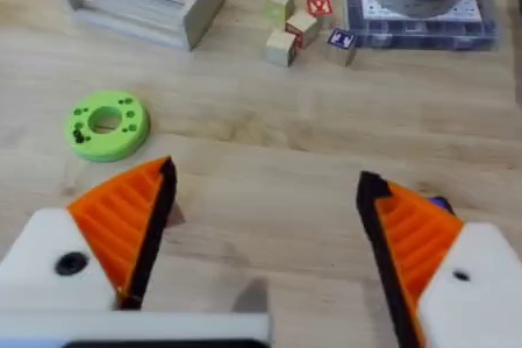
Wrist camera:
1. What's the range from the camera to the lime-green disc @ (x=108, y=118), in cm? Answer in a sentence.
The lime-green disc @ (x=108, y=118) has a depth from the camera of 49.5cm.
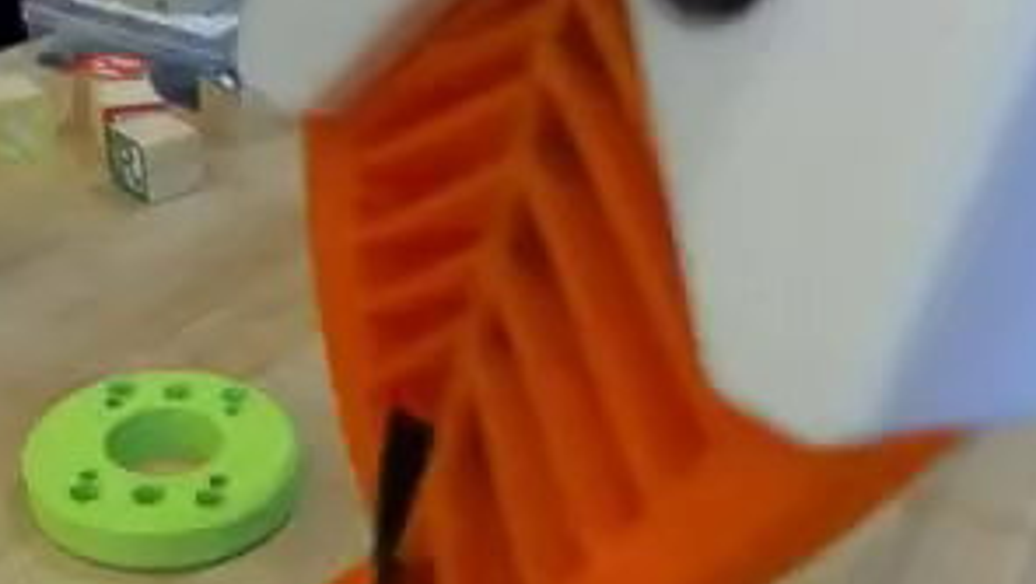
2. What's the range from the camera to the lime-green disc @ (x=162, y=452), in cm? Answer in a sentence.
The lime-green disc @ (x=162, y=452) has a depth from the camera of 43.9cm.
